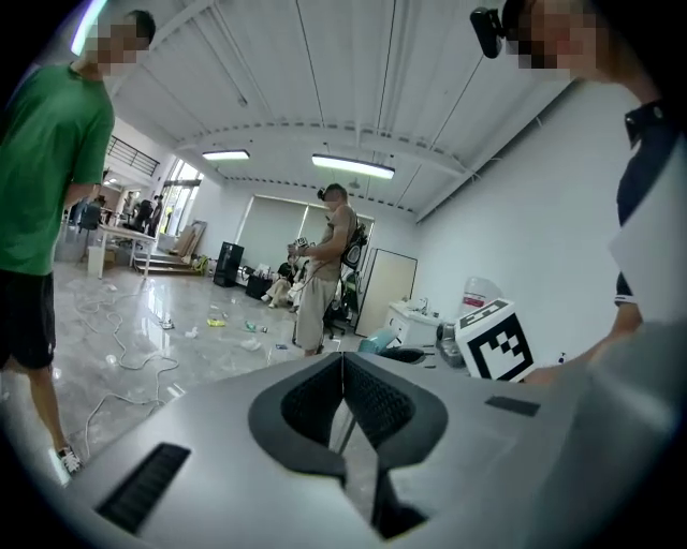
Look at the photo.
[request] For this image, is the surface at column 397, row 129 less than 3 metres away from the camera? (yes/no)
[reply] yes
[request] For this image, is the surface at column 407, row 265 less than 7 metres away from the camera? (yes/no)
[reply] yes
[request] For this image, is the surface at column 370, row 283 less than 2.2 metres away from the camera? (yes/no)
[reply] no
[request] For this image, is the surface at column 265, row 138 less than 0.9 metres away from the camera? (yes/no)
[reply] no
